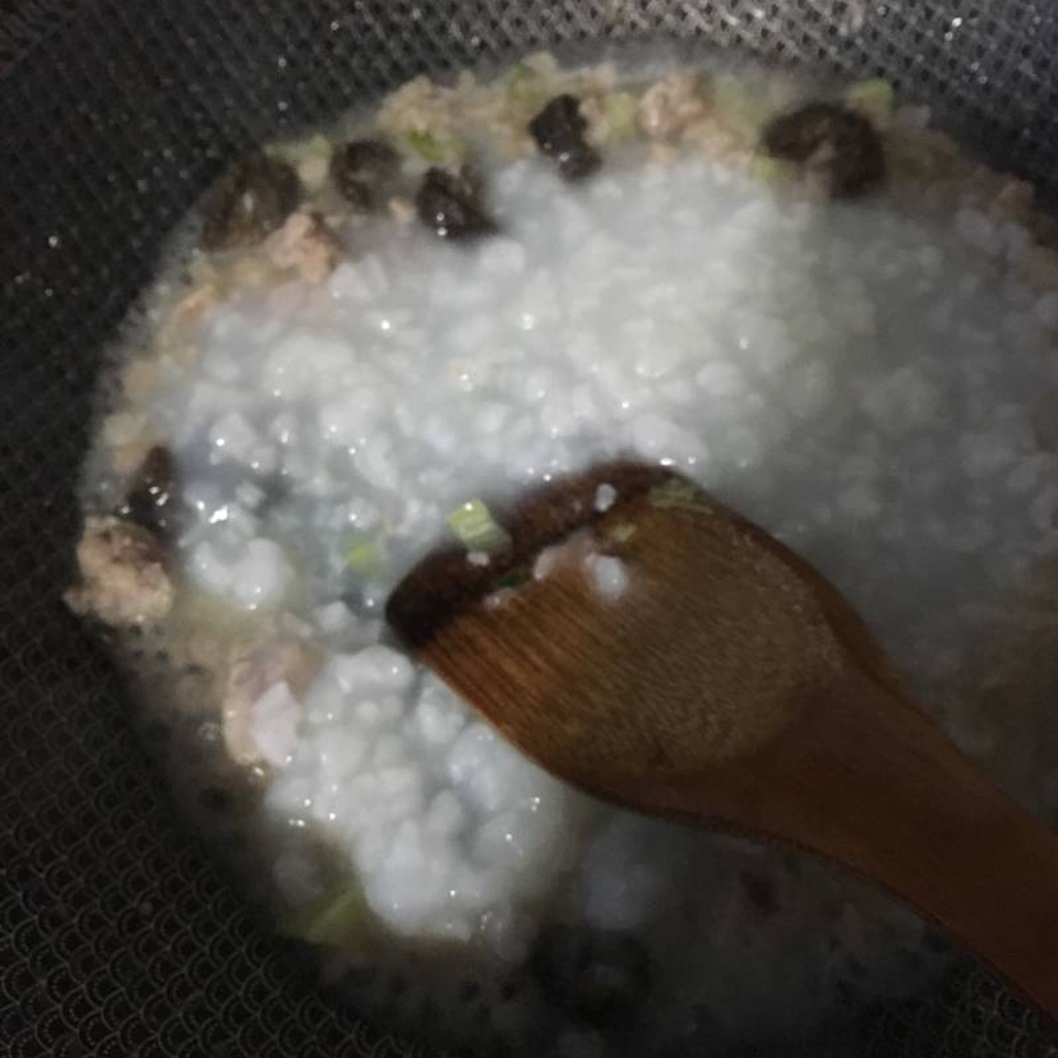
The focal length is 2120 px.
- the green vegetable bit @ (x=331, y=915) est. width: 10 mm
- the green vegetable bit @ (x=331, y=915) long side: 17 mm
